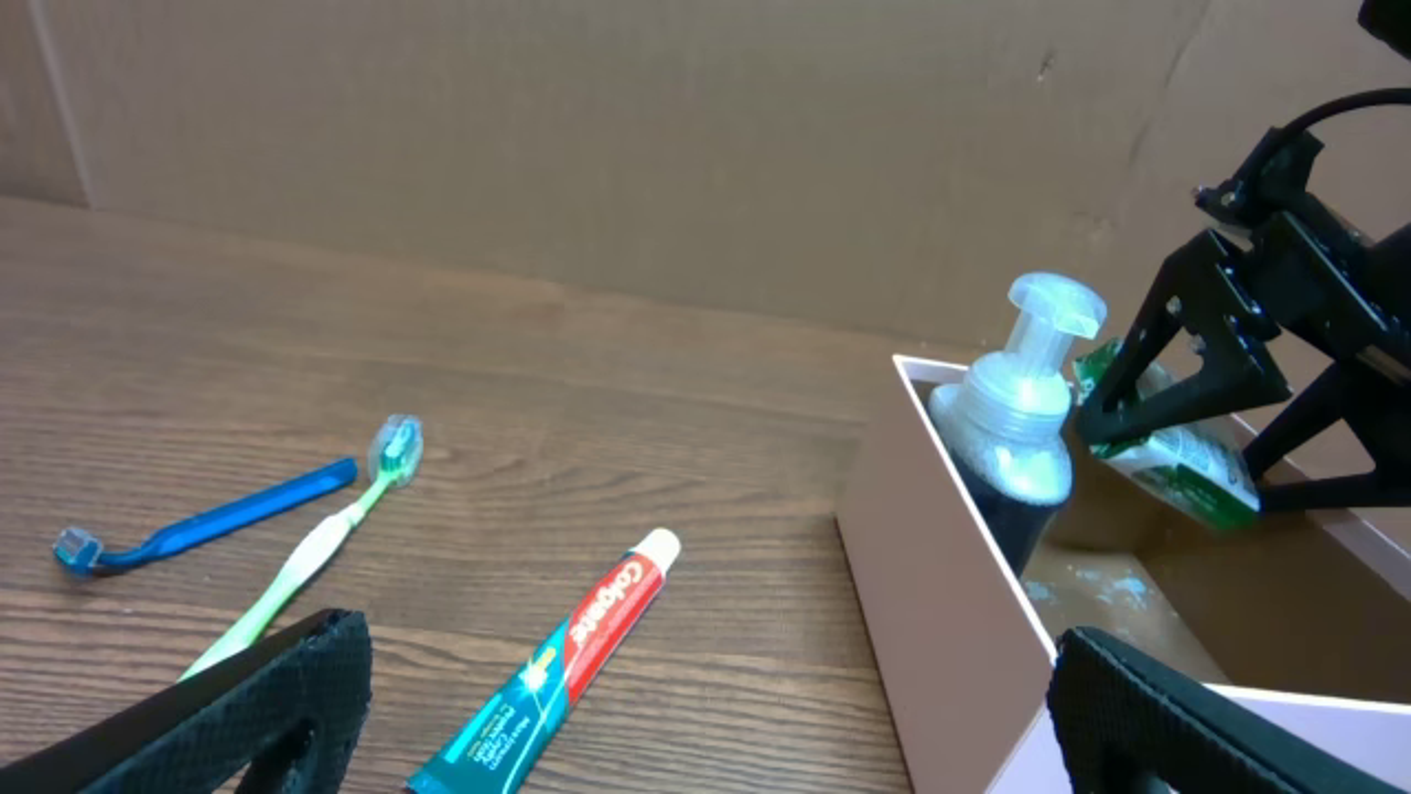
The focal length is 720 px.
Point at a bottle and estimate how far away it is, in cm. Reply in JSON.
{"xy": [997, 411], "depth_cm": 27.8}
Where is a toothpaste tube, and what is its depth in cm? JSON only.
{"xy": [488, 759], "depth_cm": 23.7}
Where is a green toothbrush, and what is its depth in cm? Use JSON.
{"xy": [393, 455], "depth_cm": 34.8}
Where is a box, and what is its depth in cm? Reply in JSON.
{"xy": [1271, 607], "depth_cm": 32.0}
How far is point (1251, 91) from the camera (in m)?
0.535
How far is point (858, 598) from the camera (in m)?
0.347
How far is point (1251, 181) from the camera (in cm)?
29.1
